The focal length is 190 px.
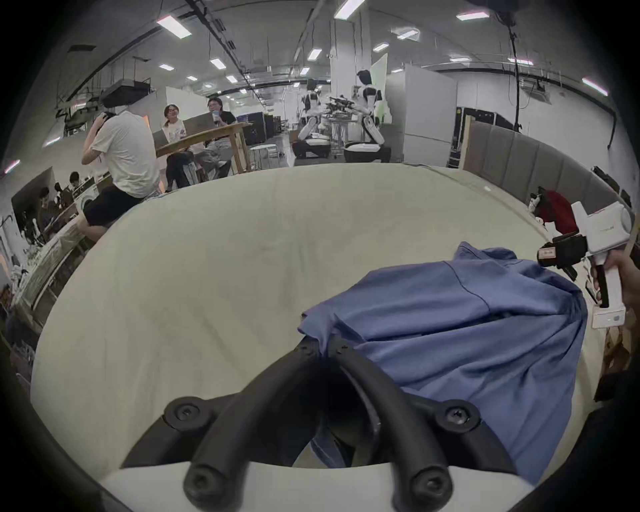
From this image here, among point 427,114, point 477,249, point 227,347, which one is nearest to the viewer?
point 227,347

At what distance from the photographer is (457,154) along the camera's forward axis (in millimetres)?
2631

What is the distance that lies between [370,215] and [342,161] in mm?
2976

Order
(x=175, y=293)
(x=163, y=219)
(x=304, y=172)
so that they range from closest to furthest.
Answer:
(x=175, y=293), (x=163, y=219), (x=304, y=172)

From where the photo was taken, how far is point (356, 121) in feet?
9.051

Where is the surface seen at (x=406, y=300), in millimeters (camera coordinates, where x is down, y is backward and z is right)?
(46, -185, 91)

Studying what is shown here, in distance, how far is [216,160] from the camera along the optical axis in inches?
72.83

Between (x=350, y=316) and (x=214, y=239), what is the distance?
310 mm

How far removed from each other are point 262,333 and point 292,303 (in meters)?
0.052

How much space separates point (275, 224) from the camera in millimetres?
376

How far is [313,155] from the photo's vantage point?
10.294 ft

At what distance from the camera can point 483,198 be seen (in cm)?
53.1

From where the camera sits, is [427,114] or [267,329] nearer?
[267,329]

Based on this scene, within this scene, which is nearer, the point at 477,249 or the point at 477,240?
the point at 477,249

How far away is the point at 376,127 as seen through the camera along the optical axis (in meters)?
2.360

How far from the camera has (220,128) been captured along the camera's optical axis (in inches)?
44.32

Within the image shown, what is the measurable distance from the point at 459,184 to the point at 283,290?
2.770 feet

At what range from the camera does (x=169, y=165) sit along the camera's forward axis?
1.634 m

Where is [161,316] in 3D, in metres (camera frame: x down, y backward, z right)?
(0.085, -0.197, -0.223)

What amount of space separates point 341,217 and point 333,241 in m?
0.086

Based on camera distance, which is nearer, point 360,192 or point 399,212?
point 399,212

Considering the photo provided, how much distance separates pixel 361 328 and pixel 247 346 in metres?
0.119

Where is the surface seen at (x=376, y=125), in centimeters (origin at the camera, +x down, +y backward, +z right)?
(-199.8, -236.9, 85.8)
